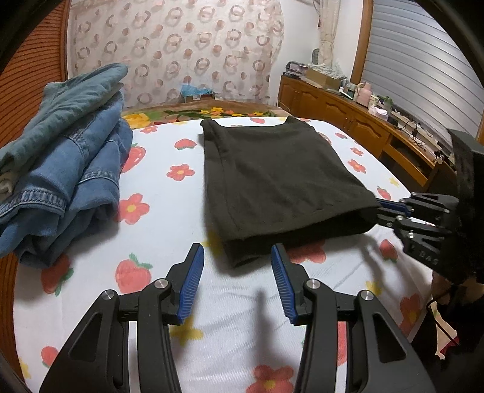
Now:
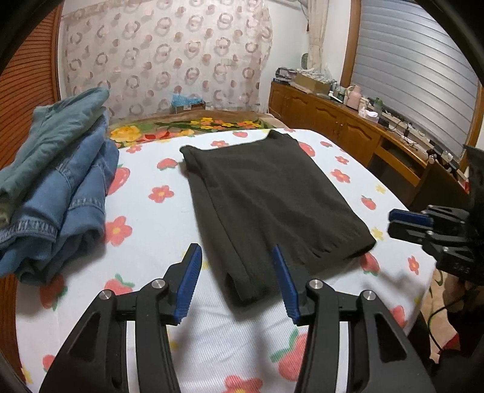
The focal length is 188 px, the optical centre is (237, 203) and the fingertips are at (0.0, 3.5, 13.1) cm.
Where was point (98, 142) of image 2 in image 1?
[114, 117]
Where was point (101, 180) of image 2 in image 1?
[116, 155]
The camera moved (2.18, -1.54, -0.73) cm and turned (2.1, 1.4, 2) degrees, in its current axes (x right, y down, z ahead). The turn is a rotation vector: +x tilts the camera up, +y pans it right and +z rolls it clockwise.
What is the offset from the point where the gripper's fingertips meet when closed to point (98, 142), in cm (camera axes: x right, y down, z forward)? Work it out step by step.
In image 1: (114, 117)
Lens distortion: too large to triangulate
Depth: about 18.5 cm
Right of the camera: about -18.2 cm
Down from the camera: about -7.9 cm
Offset = (right, down, depth) - fingertips = (-18.2, -7.9, 18.5) - (0.0, 3.5, 13.1) = (-18.2, -11.4, 5.4) cm
If I closed now, would that point be between the fingertips? no
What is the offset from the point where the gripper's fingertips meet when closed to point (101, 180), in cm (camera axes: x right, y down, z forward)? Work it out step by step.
In image 1: (116, 155)
Lens distortion: too large to triangulate
Depth: about 18.1 cm
Right of the camera: about -16.5 cm
Down from the camera: about -2.8 cm
Offset = (right, down, depth) - fingertips = (-16.5, -2.8, 18.1) - (0.0, 3.5, 13.1) = (-16.5, -6.3, 5.0) cm
If I closed now, would that point be between the fingertips? no
